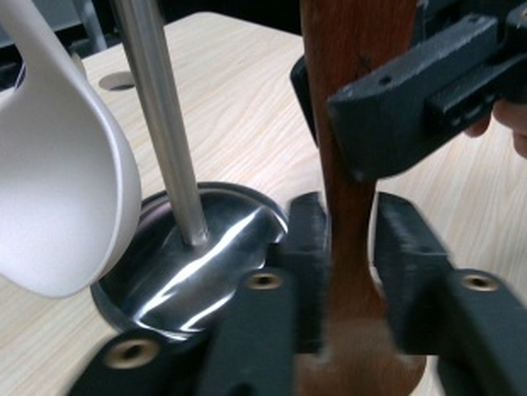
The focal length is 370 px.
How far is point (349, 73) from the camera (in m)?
0.080
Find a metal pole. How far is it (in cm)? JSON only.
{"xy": [160, 116], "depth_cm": 18.8}
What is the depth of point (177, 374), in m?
0.056
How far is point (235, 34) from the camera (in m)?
0.565
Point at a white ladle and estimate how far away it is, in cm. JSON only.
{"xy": [46, 167], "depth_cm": 14.7}
